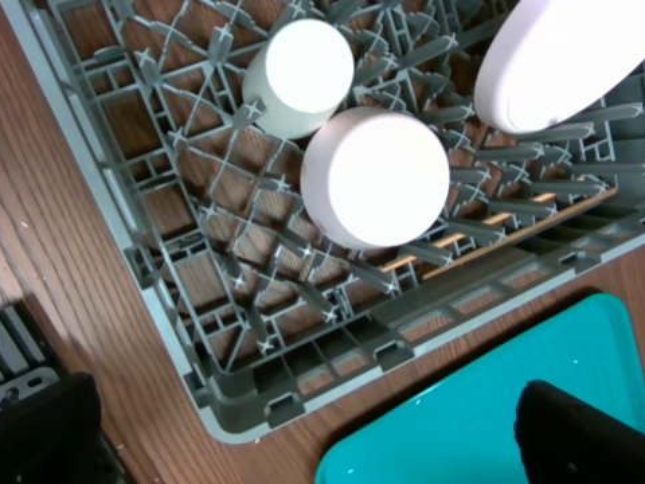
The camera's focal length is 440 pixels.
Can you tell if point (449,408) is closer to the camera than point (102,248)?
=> no
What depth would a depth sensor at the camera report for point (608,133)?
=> 18.4 in
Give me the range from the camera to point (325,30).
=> 10.7 in
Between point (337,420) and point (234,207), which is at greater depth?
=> point (337,420)
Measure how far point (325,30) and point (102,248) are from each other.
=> 9.8 in
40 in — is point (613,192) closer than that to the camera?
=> yes
